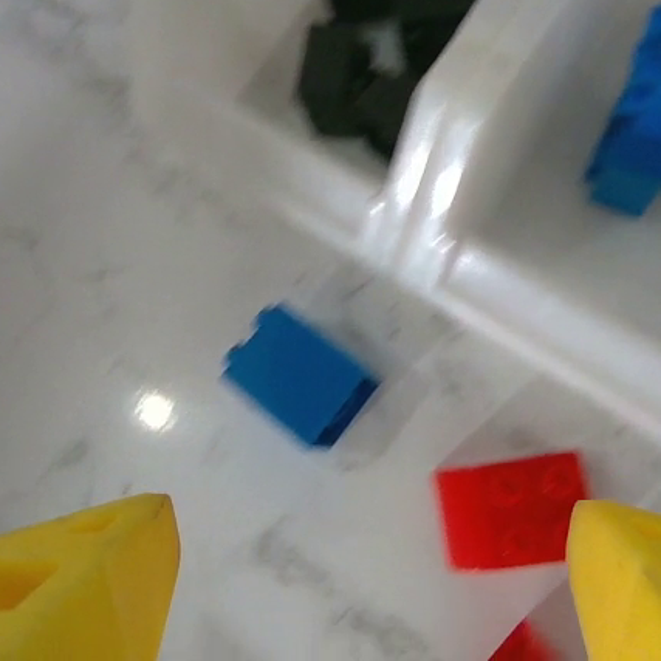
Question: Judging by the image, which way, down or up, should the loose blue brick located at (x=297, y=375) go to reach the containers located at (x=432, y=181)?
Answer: Up

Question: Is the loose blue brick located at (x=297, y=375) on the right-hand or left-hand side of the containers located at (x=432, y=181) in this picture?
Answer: Left

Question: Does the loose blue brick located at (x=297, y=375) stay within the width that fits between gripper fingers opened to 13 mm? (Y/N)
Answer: N

